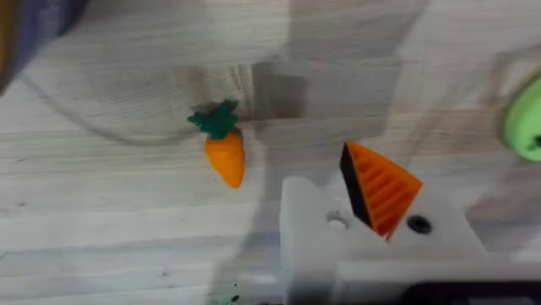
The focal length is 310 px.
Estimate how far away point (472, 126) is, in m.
0.260
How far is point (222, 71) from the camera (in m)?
0.224
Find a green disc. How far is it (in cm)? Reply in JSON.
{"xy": [522, 119], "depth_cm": 24.3}
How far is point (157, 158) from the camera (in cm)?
25.9
